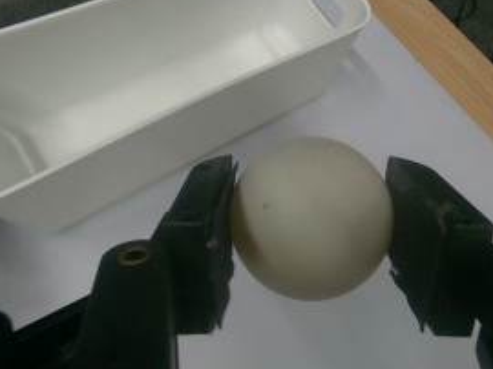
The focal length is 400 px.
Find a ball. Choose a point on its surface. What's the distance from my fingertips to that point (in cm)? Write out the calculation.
Where the fingertips would meet: pixel (301, 190), depth ≈ 11.2 cm
Ball: pixel (309, 216), depth ≈ 8.0 cm
Forward = object depth - fingertip depth = 8.0 - 11.2 = -3.2 cm
Right of the fingertips ≈ -0.1 cm
Down from the fingertips ≈ 0.3 cm
Total distance = sqrt(forward^2 + right^2 + down^2) = sqrt((-3.2)^2 + (-0.1)^2 + 0.3^2) = 3.2 cm
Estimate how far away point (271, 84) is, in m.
0.271
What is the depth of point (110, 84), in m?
0.318
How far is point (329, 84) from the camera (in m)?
0.367
